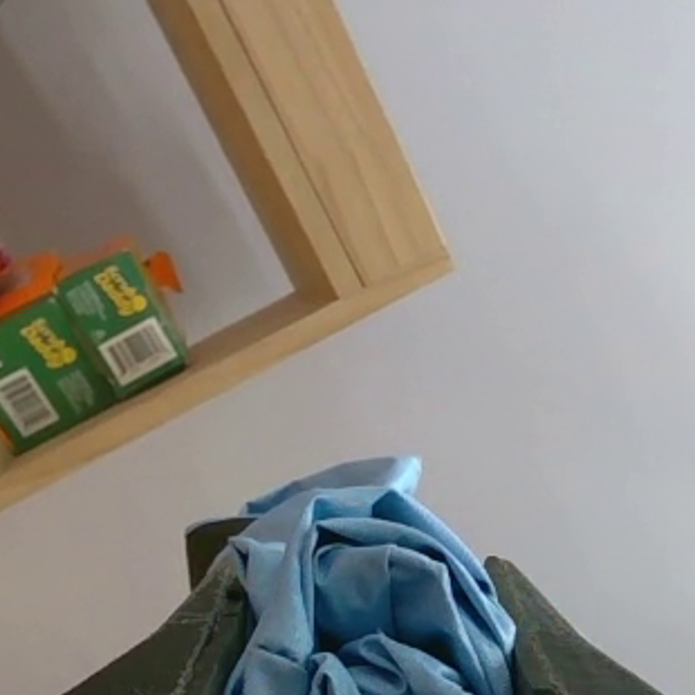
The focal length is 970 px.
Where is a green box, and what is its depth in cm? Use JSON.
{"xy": [115, 303], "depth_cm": 53.2}
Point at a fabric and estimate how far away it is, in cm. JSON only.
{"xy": [373, 666], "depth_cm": 11.1}
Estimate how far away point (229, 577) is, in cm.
12.7
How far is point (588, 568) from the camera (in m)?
0.847
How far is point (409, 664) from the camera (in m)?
0.108
